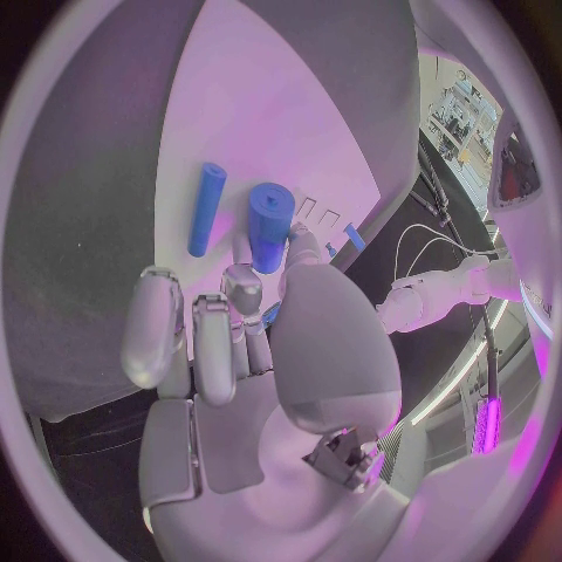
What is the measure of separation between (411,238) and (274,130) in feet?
2.657

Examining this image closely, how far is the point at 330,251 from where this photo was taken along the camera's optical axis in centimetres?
25.2

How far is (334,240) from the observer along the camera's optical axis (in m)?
0.275

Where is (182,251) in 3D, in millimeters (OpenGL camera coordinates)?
(-68, 17, -102)

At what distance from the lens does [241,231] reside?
126 mm

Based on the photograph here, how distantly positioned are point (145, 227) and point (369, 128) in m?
0.208

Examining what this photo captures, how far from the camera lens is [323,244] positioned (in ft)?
0.806

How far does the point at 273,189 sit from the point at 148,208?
82 mm

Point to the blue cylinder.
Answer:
(269, 226)

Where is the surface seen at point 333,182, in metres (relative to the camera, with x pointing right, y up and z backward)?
(0.060, 0.084, -0.150)

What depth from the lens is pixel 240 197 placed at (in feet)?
0.336

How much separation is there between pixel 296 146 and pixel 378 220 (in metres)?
0.475

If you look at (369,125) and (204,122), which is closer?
(204,122)

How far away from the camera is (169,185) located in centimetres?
6.7

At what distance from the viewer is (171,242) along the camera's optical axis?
0.092 metres

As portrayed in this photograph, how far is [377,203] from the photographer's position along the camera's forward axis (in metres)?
0.302

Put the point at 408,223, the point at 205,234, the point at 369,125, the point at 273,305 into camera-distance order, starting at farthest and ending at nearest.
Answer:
the point at 408,223
the point at 273,305
the point at 369,125
the point at 205,234

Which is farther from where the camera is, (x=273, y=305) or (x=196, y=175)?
(x=273, y=305)
